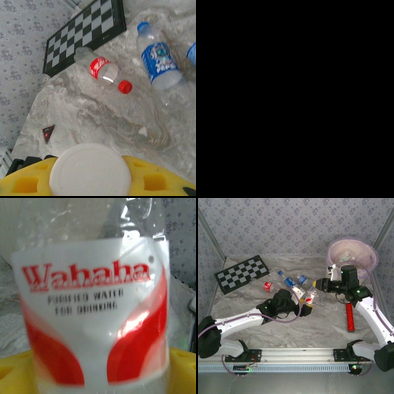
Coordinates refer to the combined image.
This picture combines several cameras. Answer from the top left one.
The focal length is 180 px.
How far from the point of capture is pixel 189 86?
1.147 ft

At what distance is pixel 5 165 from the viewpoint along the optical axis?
0.719 meters

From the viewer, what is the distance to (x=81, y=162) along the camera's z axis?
0.229 ft

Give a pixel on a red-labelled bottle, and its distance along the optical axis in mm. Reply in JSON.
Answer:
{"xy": [103, 70], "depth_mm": 442}

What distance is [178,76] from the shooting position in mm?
324

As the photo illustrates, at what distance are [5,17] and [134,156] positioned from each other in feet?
2.206

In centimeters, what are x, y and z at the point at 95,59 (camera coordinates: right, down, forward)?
(-0.8, -10.1, 47.1)

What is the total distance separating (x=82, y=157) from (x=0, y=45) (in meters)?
0.737

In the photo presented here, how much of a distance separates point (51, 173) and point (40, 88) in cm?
71.9

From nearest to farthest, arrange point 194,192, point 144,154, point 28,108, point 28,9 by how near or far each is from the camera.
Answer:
point 194,192, point 144,154, point 28,9, point 28,108

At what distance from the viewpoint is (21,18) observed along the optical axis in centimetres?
70.2

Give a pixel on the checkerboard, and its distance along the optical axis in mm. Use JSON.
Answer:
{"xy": [82, 33], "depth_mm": 598}

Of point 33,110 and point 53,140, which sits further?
point 33,110

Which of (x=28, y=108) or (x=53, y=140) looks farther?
(x=28, y=108)

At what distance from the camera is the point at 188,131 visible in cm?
32.3

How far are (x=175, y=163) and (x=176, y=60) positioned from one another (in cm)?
20.7

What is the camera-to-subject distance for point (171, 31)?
0.420 meters

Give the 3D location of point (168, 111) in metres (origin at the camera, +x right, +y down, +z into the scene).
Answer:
(0.138, 0.026, 0.359)

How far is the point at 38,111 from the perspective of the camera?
695mm
